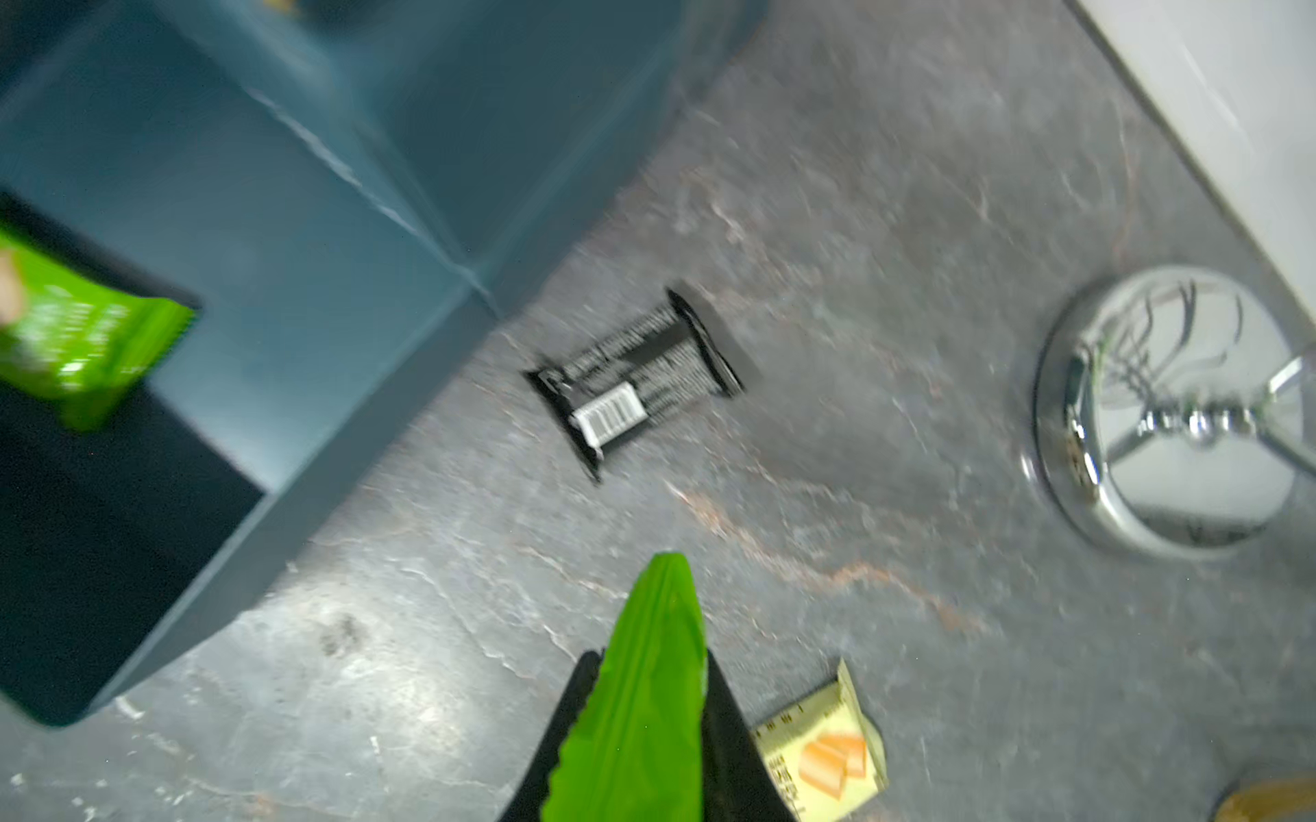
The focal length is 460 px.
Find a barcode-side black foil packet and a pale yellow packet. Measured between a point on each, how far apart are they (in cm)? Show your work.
Barcode-side black foil packet: at (669, 361), depth ~ 19.5 cm
Pale yellow packet: at (820, 743), depth ~ 20.4 cm
Gap in the image plane ~ 17.1 cm
Depth gap = 20.4 - 19.5 = 0.9 cm
Total distance = sqrt(gap in the image plane**2 + depth gap**2) = sqrt(17.1**2 + 0.9**2) = 17.1 cm
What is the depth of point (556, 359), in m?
0.21
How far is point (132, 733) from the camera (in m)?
0.18
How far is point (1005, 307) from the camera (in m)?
0.24
